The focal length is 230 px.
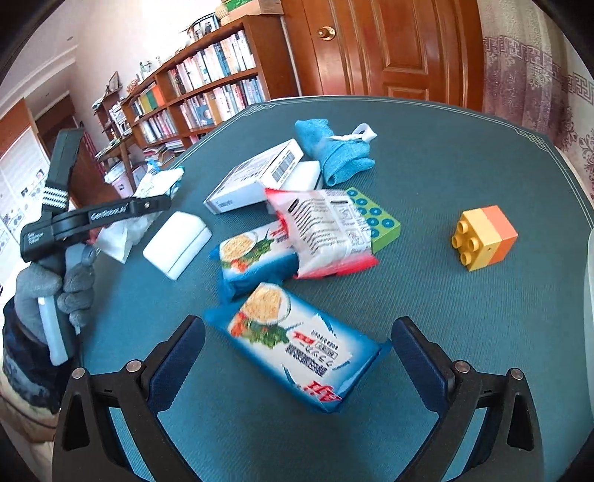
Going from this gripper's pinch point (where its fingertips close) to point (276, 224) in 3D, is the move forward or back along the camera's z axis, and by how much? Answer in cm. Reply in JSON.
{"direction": "forward", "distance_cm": 4.6}

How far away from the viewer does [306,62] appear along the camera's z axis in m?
0.785

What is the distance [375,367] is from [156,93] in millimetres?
1884

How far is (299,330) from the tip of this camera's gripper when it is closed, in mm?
14

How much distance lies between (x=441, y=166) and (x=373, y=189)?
0.318ft

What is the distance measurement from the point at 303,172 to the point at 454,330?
176 mm

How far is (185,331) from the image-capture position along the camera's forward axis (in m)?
0.090

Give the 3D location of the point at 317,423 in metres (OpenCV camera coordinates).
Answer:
(0.011, 0.096, 0.100)

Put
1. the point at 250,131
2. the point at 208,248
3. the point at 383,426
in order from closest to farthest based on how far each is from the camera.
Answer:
the point at 383,426, the point at 208,248, the point at 250,131

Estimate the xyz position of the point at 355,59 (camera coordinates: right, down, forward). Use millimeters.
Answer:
(239, -796, 676)

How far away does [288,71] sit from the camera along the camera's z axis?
2.693ft

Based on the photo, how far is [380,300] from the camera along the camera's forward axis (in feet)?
0.459

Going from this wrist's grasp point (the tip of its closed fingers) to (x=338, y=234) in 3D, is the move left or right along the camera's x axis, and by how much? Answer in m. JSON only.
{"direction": "right", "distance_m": 0.023}

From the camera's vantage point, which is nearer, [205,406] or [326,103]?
[205,406]

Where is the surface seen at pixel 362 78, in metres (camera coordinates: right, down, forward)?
(0.271, -0.732, 0.734)

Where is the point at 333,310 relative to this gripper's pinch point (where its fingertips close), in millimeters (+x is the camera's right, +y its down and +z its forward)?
(22, 2, 15)

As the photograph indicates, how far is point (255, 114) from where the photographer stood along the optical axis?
470 mm

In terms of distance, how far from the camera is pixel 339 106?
38.0 centimetres

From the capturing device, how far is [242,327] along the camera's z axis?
0.412 feet

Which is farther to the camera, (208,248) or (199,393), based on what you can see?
(208,248)

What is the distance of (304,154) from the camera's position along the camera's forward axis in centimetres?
27.8

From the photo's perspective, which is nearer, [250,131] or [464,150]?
[464,150]

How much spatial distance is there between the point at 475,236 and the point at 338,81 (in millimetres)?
1007

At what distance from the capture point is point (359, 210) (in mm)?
174

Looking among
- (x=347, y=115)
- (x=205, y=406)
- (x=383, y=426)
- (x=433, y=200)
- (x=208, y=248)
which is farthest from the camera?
(x=347, y=115)

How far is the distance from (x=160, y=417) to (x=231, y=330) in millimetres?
99

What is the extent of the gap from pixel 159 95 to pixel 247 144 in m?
1.434
